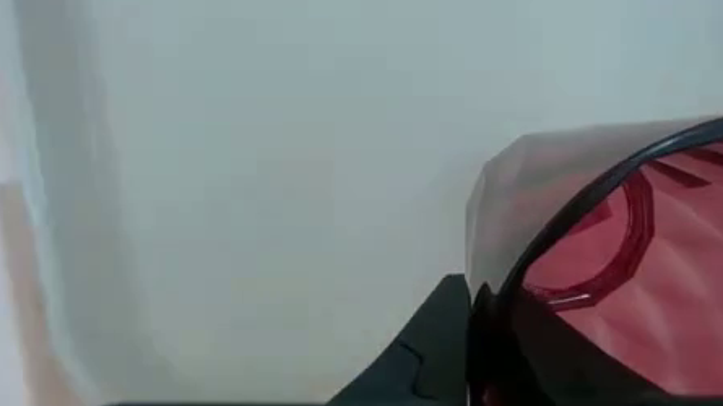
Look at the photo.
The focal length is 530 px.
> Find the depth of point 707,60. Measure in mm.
226
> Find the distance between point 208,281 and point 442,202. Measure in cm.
11.2
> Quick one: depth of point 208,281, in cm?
24.8
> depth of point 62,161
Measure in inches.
9.5
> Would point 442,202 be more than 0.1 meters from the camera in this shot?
yep
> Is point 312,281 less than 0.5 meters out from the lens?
yep
